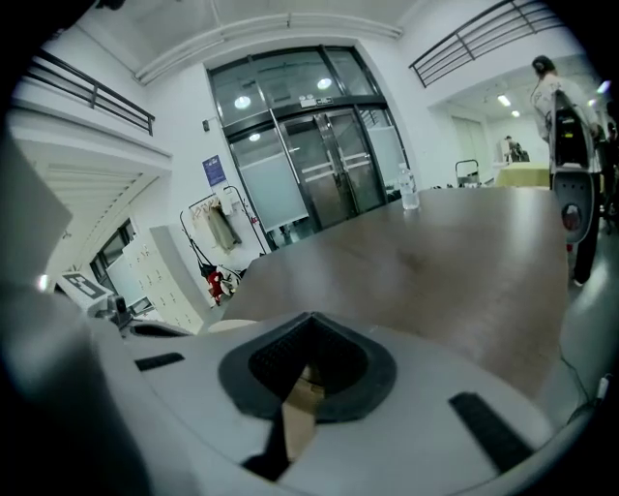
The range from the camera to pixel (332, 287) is 28.4 centimeters.
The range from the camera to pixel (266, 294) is 34.0 centimeters.
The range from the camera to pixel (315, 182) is 262.4 centimeters.
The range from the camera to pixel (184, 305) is 197.6 centimeters.
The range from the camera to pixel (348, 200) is 279.9 centimeters.
